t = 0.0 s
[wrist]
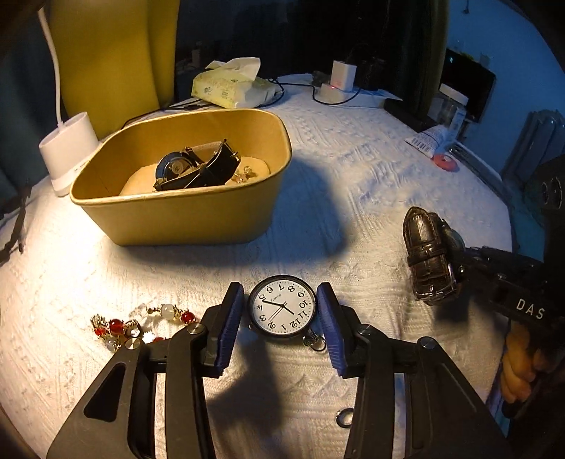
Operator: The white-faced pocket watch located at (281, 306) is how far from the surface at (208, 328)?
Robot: roughly 0.046 m
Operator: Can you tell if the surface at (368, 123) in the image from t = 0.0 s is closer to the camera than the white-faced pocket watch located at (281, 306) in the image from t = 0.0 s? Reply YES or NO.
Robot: NO
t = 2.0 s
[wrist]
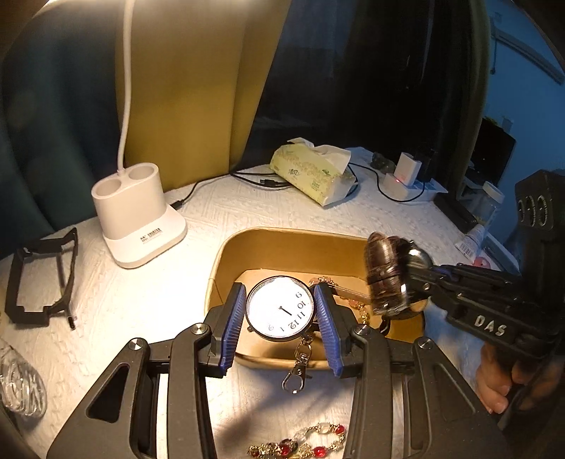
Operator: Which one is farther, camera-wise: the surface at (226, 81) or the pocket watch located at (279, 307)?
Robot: the surface at (226, 81)
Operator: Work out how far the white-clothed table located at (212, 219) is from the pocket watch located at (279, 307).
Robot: roughly 0.193 m
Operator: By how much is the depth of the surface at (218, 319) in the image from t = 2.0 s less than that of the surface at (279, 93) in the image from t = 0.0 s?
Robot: 0.243 m
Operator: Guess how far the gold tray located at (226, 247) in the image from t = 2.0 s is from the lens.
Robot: roughly 0.171 m
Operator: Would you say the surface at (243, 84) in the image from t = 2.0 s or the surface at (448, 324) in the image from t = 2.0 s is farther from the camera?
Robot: the surface at (243, 84) in the image from t = 2.0 s
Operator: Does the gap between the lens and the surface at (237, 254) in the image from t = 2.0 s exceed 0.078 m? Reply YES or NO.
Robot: YES
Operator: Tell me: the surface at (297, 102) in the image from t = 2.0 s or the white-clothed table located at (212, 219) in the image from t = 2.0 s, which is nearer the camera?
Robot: the white-clothed table located at (212, 219) in the image from t = 2.0 s
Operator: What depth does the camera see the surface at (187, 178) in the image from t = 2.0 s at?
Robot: roughly 0.318 m
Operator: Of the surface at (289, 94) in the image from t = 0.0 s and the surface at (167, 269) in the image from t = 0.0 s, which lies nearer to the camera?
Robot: the surface at (167, 269) in the image from t = 0.0 s
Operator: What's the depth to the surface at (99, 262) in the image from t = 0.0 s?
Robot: roughly 0.127 m
